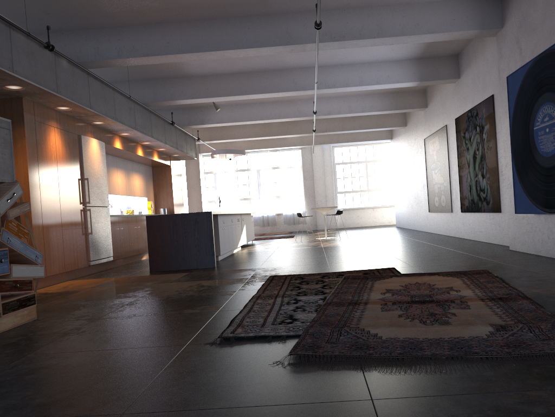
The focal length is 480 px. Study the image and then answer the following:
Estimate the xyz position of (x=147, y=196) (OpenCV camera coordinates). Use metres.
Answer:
(-4.15, -0.61, 13.24)

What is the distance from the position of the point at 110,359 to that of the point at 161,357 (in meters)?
0.33

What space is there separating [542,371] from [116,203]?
10982 millimetres

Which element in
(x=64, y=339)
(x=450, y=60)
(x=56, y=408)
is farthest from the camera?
(x=450, y=60)

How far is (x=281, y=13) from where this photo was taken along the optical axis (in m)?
7.53

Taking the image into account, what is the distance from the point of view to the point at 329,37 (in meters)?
7.53

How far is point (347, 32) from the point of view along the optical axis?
24.7ft

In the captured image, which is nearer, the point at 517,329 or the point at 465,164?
the point at 517,329

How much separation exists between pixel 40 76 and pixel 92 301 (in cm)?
316

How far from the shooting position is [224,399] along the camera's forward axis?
86.6 inches

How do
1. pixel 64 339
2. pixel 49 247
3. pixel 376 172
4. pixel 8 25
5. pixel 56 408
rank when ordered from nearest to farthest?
1. pixel 56 408
2. pixel 64 339
3. pixel 8 25
4. pixel 49 247
5. pixel 376 172

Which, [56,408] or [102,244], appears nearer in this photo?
[56,408]

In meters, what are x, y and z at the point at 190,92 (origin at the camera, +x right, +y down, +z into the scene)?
(-2.35, -2.76, 10.51)

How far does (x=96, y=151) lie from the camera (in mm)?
8818

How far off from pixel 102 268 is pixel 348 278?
545 cm

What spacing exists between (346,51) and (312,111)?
3842mm

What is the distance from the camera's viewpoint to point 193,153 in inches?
573

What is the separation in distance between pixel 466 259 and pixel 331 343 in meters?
4.55

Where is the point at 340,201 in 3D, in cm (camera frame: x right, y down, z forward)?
(194, -82, 2212)

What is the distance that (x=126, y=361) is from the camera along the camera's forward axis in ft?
9.62

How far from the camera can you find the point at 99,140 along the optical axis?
9006 mm

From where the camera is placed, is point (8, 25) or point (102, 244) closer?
point (8, 25)

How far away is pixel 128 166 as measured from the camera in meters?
12.0
